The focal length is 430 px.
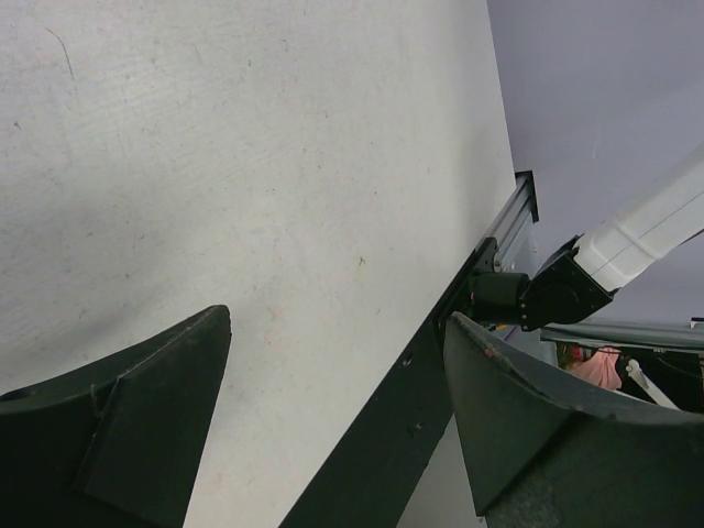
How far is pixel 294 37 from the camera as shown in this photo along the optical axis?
0.946ft

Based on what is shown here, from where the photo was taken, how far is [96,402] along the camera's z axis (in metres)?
0.073

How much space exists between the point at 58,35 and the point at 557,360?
99.0 cm

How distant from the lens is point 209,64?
9.31 inches

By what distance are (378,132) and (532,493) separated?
33.3 cm

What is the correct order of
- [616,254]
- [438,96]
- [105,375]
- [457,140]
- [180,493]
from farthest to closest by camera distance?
[457,140]
[438,96]
[616,254]
[180,493]
[105,375]

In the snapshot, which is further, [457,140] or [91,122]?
[457,140]

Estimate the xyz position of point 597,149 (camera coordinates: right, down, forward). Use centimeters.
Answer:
(37.5, -18.1, 64.7)

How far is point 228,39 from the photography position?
0.246m

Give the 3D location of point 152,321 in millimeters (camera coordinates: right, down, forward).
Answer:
(-98, 26, 213)

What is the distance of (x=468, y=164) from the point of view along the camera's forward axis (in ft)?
1.718

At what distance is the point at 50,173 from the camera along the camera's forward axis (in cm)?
17.7

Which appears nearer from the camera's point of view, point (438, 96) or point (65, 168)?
point (65, 168)

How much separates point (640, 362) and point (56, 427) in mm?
1600

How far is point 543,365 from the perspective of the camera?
95 millimetres

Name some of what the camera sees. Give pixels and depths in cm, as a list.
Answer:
- black base rail (385, 440): 38.2 cm

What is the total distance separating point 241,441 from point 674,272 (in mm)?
717

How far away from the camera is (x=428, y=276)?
1.461ft
